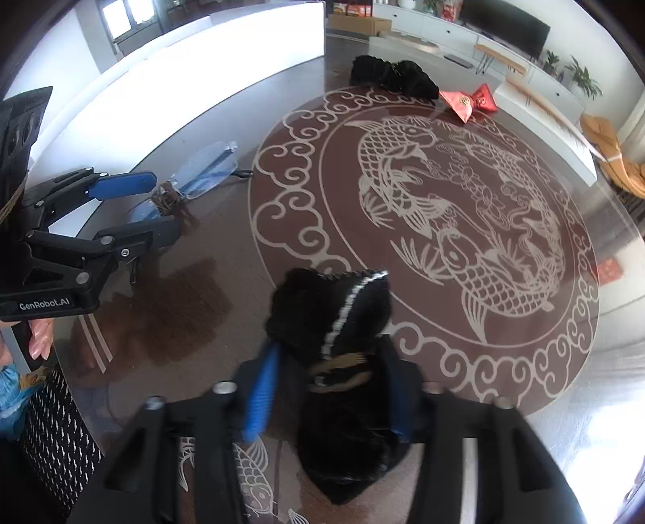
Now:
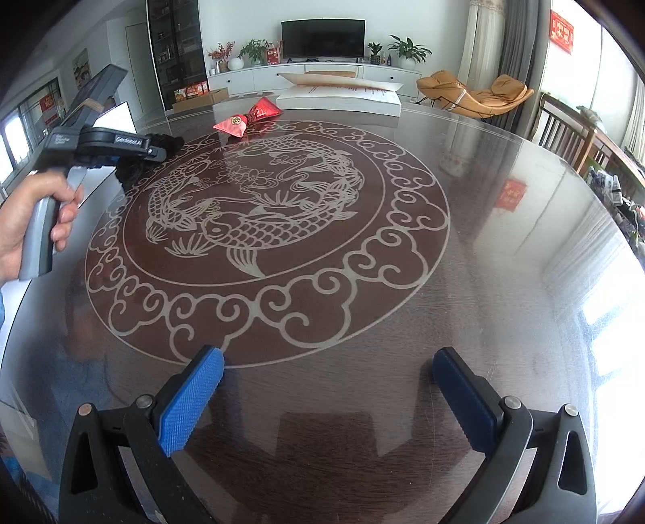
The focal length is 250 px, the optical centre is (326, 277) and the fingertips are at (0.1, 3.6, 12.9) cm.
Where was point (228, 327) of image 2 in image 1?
[446, 381]
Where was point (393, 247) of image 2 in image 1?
[559, 357]
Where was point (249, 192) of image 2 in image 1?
[485, 220]
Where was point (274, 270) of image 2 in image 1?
[494, 340]
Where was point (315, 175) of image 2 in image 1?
[536, 238]
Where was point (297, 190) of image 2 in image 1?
[523, 250]
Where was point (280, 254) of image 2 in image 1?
[501, 324]
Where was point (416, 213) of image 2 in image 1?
[580, 329]
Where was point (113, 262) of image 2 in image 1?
[305, 215]
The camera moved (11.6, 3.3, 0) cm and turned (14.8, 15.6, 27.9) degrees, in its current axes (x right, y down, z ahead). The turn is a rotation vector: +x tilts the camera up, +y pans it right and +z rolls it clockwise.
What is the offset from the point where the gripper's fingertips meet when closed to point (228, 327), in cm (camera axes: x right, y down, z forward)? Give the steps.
Same point in image 1: (446, 381)
Lens distortion: too large to triangulate
Depth by eye ≈ 12.5 cm
Right of the camera ≈ -5.3 cm
Down from the camera ≈ 2.7 cm
From the fingertips = (right, down, depth) − fingertips = (-5.3, 2.7, 12.5) − (0.1, 3.6, 12.9) = (-5.4, -0.9, -0.4) cm
Between the fingers? no
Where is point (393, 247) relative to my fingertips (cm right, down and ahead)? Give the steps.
Same point in image 1: (559, 357)
Lens distortion: too large to triangulate
Depth by eye ≈ 15.8 cm
Right of the camera = (x − centre x) × depth ÷ focal length = (393 − 326) × 15.8 ÷ 250 = 4.2 cm
Down from the camera = (y − centre y) × depth ÷ focal length = (247 − 277) × 15.8 ÷ 250 = -1.9 cm
From the fingertips = (right, down, depth) − fingertips = (4.2, -1.9, 15.8) − (0.1, 3.6, 12.9) = (4.1, -5.5, 2.9) cm
Between the fingers? no
